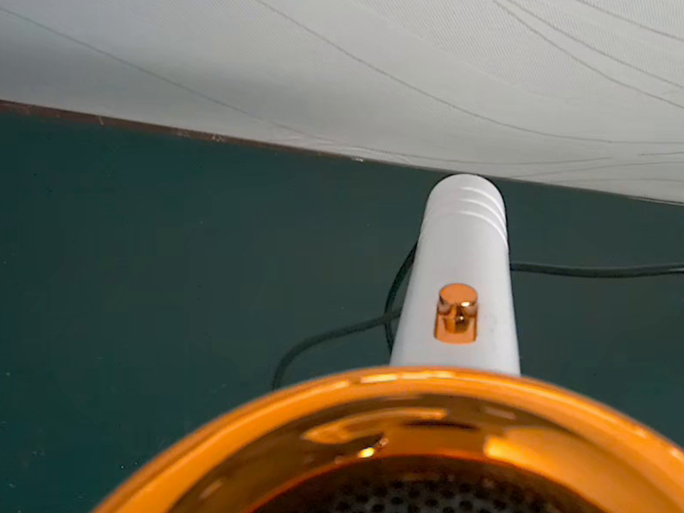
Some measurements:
The range from the camera to the spot at column 60, row 436 is 437 mm.
The range from the camera to the spot at column 152, row 74 is 526 mm.
The range from the camera to the spot at column 194, row 80 is 534 mm.
The range from the camera to the spot at column 57, row 189 is 536 mm.
The range from the camera to the spot at column 236, row 71 is 530 mm.
The range from the camera to the spot at column 67, row 90 is 537 mm.
The camera's distance to the spot at column 315, row 195 comes out to 591 mm.
The real-world distance between the spot at column 67, row 90 and the spot at column 57, row 189 is approximately 80 mm.
